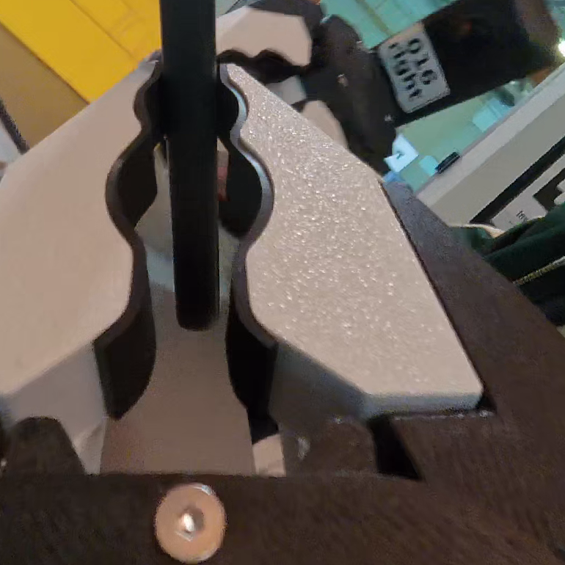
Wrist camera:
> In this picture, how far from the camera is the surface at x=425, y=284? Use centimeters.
Approx. 8.3 cm.
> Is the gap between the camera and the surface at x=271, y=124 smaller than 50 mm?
Nope.
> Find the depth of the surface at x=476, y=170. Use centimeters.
Approx. 313.4 cm.
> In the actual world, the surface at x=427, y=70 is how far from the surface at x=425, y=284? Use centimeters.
Approx. 23.6 cm.
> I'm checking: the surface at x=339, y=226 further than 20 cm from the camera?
Nope.
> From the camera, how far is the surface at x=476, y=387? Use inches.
Approx. 2.9 in.
